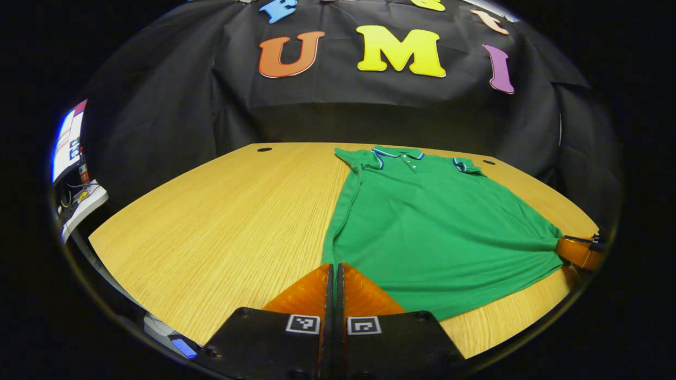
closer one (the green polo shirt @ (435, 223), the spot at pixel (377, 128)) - The green polo shirt @ (435, 223).
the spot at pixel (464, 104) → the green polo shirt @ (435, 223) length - 666 millimeters.
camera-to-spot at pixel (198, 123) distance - 538 millimeters.
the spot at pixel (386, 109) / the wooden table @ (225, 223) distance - 638 millimeters.
